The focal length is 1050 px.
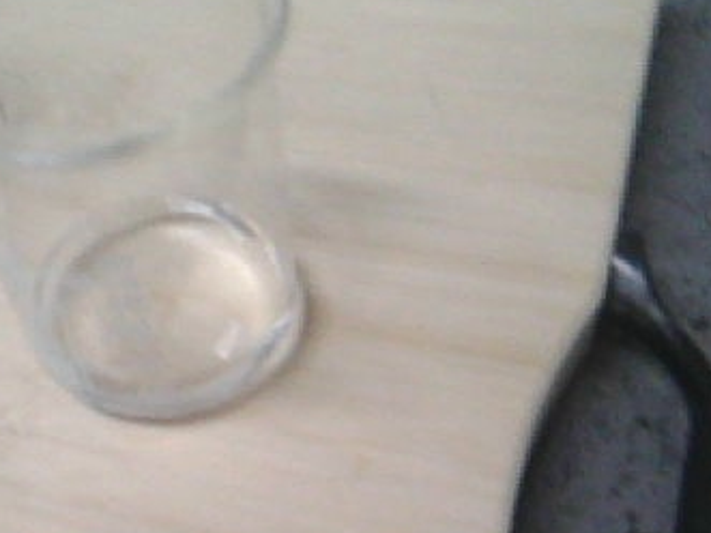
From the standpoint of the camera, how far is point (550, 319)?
16.7cm

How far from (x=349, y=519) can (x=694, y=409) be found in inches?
2.26

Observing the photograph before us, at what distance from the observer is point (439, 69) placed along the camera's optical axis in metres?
0.207

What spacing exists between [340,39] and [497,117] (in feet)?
0.125

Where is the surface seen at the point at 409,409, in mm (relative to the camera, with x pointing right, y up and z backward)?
(8, -21, -156)

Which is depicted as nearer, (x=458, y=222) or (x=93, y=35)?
(x=93, y=35)

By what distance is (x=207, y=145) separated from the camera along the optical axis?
0.128 meters

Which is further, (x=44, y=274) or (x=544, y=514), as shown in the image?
(x=544, y=514)

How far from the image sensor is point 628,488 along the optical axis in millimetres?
166

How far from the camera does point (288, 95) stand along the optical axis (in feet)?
0.669

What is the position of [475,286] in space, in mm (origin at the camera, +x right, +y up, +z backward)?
(19, -3, -171)

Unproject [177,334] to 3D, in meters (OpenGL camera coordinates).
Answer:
(-0.028, -0.011, -0.164)

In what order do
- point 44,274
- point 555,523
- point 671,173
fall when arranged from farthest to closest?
1. point 671,173
2. point 555,523
3. point 44,274

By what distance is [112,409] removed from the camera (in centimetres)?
15.4

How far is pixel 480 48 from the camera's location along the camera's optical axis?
0.211m

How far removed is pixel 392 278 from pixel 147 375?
0.142 ft

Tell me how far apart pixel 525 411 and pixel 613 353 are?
33mm

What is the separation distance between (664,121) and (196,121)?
0.129 metres

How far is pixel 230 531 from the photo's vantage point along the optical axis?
0.143 m

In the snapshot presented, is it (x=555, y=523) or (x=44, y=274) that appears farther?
(x=555, y=523)

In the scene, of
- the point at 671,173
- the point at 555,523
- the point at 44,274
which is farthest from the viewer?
the point at 671,173

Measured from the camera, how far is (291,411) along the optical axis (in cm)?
15.6

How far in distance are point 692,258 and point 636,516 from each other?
5.5cm
